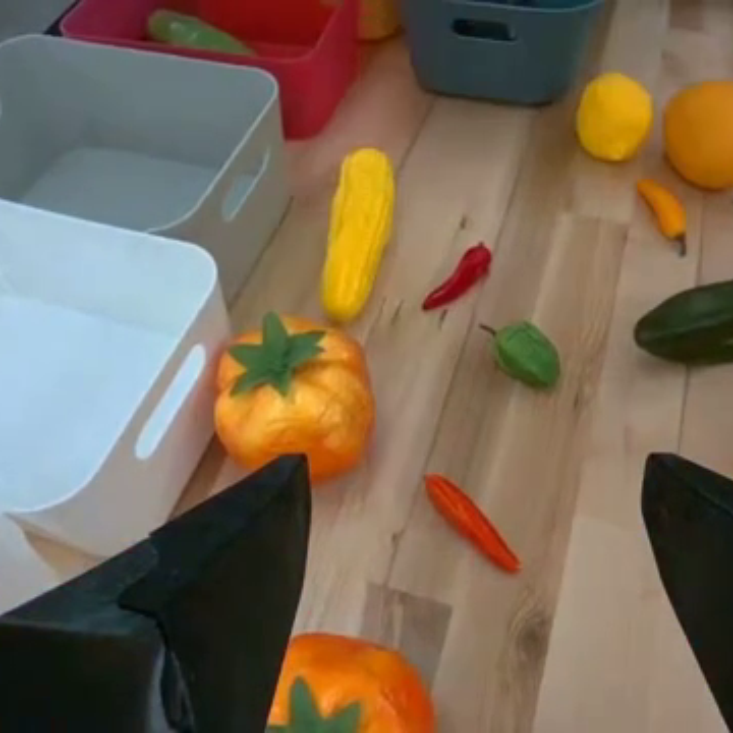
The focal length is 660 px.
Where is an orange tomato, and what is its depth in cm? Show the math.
Location: (312, 420)
Opposite edges: (217, 382), (373, 412)
Size in the image = √((373 - 217)² + (412 - 382)²) = 159 px
Physical size ≈ 7.1 cm
Distance = focal length × physical size / size in the image = 660 × 7.1 / 159 = 29.5 cm
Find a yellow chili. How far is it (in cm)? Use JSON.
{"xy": [668, 212], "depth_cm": 41.0}
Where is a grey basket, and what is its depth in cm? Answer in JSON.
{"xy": [117, 135], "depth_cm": 45.6}
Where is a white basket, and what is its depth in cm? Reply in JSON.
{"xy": [9, 383], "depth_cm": 36.3}
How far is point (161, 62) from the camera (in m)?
0.400
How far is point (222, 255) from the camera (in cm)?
36.5
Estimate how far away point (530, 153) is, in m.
0.458
